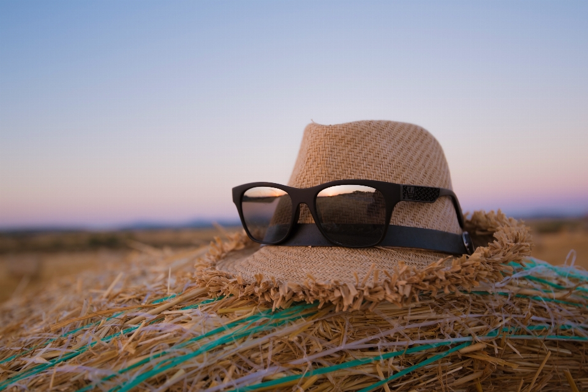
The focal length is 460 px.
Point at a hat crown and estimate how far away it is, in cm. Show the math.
Location: (378, 165)
Edge pixels: (302, 141), (451, 188)
Span in pixels = √((451 − 302)² + (188 − 141)²) = 156 px
Actual span ≈ 13.4 cm
Distance from the camera = focal length × actual span ÷ span in pixels = 460 × 13.4 ÷ 156 = 39.5 cm
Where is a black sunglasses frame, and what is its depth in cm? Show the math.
Location: (313, 192)
Edge pixels: (236, 205), (457, 198)
Span in pixels = √((457 − 236)² + (205 − 198)²) = 221 px
Actual span ≈ 18.0 cm
Distance from the camera = focal length × actual span ÷ span in pixels = 460 × 18.0 ÷ 221 = 37.5 cm
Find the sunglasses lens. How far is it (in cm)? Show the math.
Location: (352, 214)
Edge pixels: (316, 200), (385, 228)
Span in pixels = √((385 − 316)² + (228 − 200)²) = 74 px
Actual span ≈ 6.0 cm
Distance from the camera = focal length × actual span ÷ span in pixels = 460 × 6.0 ÷ 74 = 37.3 cm
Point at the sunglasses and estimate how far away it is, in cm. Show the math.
Location: (343, 214)
Edge pixels: (234, 203), (462, 223)
Span in pixels = √((462 − 234)² + (223 − 203)²) = 229 px
Actual span ≈ 18.7 cm
Distance from the camera = focal length × actual span ÷ span in pixels = 460 × 18.7 ÷ 229 = 37.6 cm
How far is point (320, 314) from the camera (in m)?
0.326
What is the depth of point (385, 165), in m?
0.389
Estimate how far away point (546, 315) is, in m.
0.386
